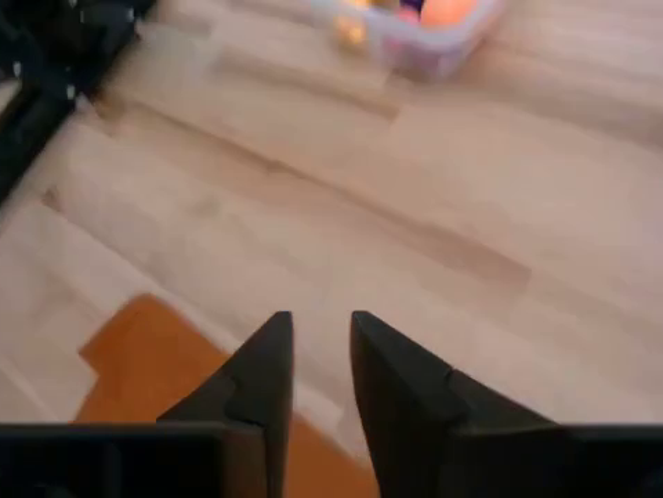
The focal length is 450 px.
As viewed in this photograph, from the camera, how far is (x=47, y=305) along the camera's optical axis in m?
0.382

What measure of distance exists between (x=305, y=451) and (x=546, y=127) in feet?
0.926

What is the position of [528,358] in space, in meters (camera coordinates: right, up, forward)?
(0.120, -0.067, 0.286)

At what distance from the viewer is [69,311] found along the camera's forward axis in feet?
1.228

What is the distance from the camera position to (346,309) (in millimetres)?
322

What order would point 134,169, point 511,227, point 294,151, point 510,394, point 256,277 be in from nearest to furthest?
point 510,394 < point 511,227 < point 256,277 < point 294,151 < point 134,169

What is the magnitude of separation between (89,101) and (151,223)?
18.8 cm

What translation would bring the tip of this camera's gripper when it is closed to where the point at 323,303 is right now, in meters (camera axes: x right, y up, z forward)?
(-0.006, -0.021, 0.217)

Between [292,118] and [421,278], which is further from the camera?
[292,118]

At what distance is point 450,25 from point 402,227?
0.151m

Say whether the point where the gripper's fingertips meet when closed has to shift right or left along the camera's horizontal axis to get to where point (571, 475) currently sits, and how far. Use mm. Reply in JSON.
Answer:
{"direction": "right", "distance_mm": 21}

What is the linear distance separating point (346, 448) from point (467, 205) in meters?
0.187

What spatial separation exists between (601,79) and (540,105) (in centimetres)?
4.5

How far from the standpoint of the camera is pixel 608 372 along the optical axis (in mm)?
274

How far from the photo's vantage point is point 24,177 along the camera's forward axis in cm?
45.1

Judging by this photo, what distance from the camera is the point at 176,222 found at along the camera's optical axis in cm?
38.3

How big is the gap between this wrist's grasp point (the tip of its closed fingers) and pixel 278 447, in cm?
3.8

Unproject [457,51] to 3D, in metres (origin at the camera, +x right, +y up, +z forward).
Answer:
(0.102, 0.161, 0.375)

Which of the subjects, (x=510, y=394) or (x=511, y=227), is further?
(x=511, y=227)

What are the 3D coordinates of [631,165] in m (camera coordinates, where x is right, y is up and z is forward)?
(0.198, 0.056, 0.316)

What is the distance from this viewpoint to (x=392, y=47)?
39.9cm

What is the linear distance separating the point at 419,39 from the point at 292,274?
193 millimetres

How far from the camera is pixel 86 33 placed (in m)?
0.452

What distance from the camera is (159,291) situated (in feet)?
1.185

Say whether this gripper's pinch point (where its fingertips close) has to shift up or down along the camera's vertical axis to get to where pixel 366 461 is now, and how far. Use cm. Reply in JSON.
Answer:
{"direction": "down", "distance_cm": 11.4}

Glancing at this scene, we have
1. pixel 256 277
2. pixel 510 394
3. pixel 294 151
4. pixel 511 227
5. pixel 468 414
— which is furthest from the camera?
pixel 294 151

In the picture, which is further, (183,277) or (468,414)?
(183,277)
